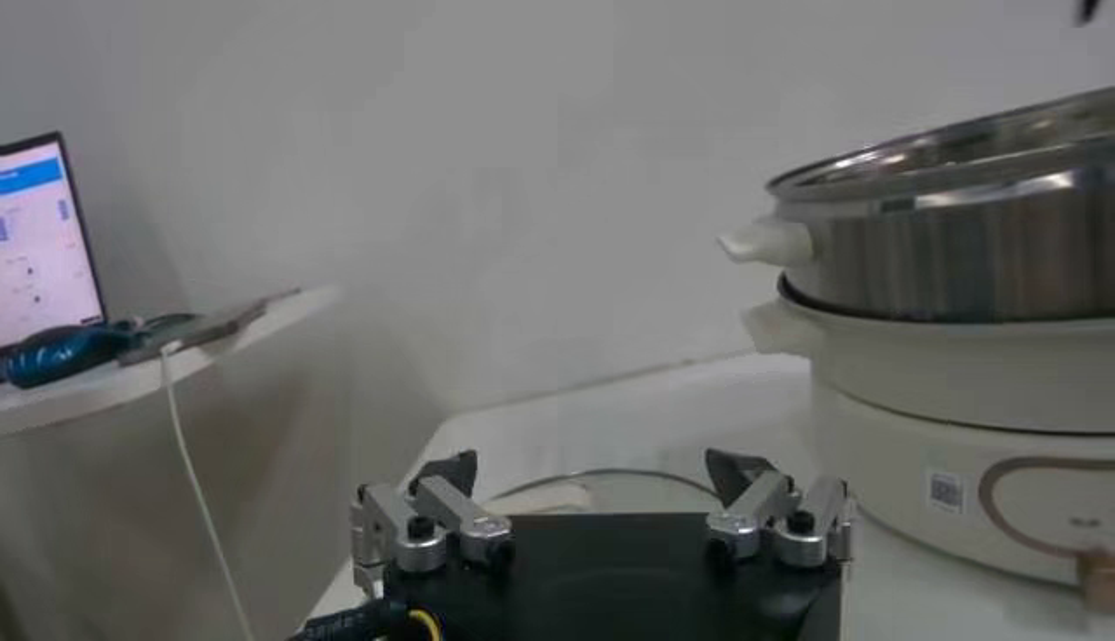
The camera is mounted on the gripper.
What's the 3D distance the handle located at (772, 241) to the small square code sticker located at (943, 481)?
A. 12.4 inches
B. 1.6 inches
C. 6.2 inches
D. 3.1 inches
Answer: C
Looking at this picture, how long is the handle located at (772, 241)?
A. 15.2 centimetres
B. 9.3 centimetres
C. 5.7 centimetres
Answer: C
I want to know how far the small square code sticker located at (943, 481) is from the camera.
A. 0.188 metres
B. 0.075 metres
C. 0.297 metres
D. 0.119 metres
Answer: C
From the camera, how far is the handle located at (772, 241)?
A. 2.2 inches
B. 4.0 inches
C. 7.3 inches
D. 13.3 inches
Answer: D
